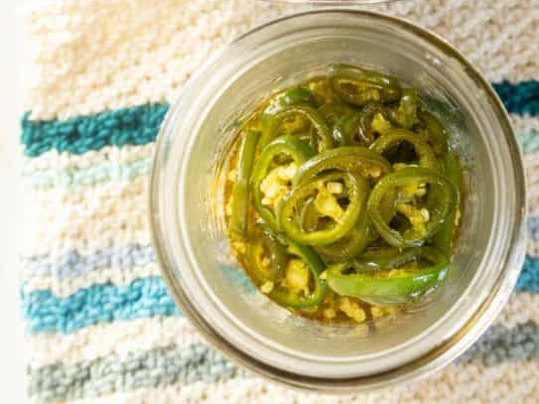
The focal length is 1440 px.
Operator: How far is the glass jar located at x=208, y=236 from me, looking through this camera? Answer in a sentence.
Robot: I'd estimate 324 mm.
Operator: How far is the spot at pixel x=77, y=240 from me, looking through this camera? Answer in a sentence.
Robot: I'd estimate 354 mm.
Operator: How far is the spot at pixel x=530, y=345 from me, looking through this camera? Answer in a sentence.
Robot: I'd estimate 350 mm.
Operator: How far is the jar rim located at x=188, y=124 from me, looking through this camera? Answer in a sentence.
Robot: I'd estimate 325 mm.
